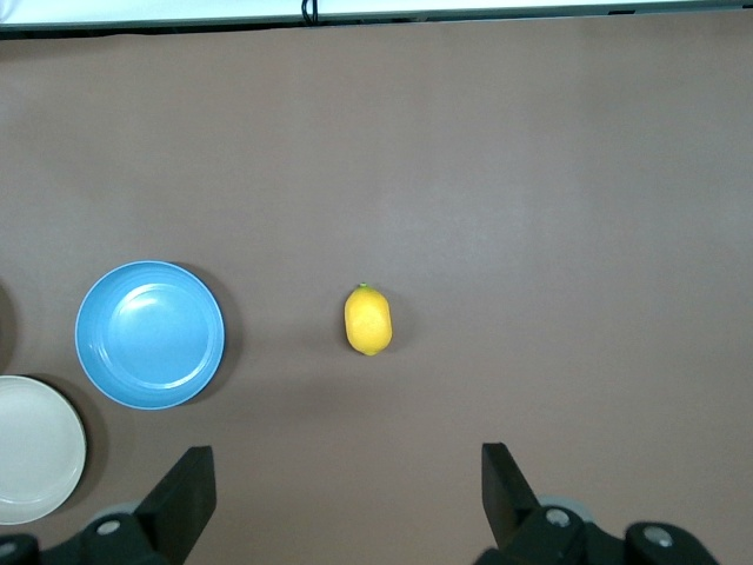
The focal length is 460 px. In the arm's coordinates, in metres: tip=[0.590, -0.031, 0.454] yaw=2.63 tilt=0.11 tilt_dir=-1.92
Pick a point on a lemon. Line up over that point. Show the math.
Lemon: at (367, 308)
Going straight down, the gripper lands at: (373, 330)
Error right in the picture: about -0.007 m
Error up in the picture: about 0.027 m
Picture right, in the arm's axes = (cos(yaw), sin(yaw)) = (cos(2.63), sin(2.63)) = (-0.872, 0.490)
Picture up, in the arm's axes = (-sin(yaw), cos(yaw)) = (-0.490, -0.872)
Move = error right * picture right + error up * picture up = -0.007 * (-0.872, 0.490) + 0.027 * (-0.490, -0.872) = (-0.007, -0.027) m
Target = tip + move = (0.590, -0.031) + (-0.007, -0.027) = (0.583, -0.058) m
Distance to move = sqrt((-0.007)^2 + (-0.027)^2) = 0.028 m
Lined up to begin with (within 0.02 m)? 0.028 >= 0.02, so no
